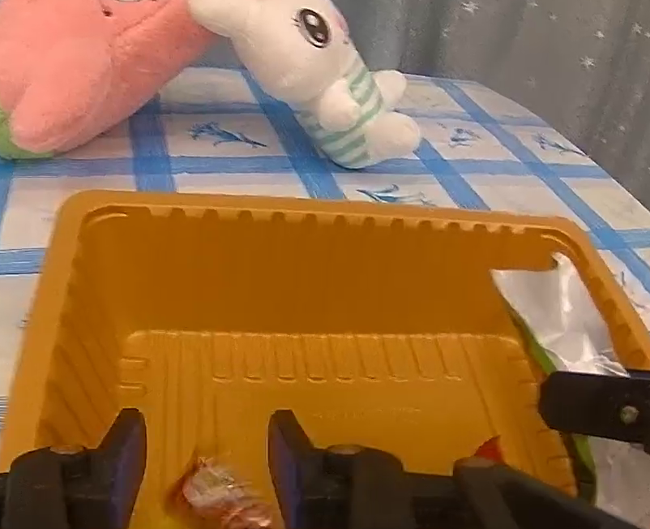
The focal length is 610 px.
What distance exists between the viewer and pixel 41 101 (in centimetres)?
32.3

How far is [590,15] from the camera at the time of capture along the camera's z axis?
750 mm

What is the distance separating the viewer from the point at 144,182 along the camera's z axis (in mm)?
403

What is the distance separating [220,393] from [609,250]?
337 millimetres

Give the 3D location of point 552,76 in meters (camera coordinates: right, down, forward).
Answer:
(0.339, -0.267, 0.808)

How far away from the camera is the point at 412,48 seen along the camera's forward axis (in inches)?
28.98

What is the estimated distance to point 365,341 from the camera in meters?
0.313

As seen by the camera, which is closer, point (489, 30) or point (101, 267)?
point (101, 267)

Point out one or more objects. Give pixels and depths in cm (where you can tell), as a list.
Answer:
- white rabbit plush (324, 63): 39.5 cm
- orange plastic tray (308, 242): 28.4 cm
- small wrapped candy (223, 493)
- pink plush (97, 63): 35.1 cm
- packet (563, 315)

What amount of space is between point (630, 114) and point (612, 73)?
0.492ft

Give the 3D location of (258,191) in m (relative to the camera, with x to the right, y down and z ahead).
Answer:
(-0.046, -0.051, 0.420)

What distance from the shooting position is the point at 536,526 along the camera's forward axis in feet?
0.277

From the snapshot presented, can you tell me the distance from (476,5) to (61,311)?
2.302 ft

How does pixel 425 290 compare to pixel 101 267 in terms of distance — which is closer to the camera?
pixel 101 267

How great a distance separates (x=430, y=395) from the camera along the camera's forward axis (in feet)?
0.963

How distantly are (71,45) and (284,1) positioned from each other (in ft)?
0.476

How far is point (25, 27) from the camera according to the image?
345mm

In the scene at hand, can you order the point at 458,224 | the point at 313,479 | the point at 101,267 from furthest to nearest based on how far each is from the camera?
the point at 458,224 → the point at 101,267 → the point at 313,479
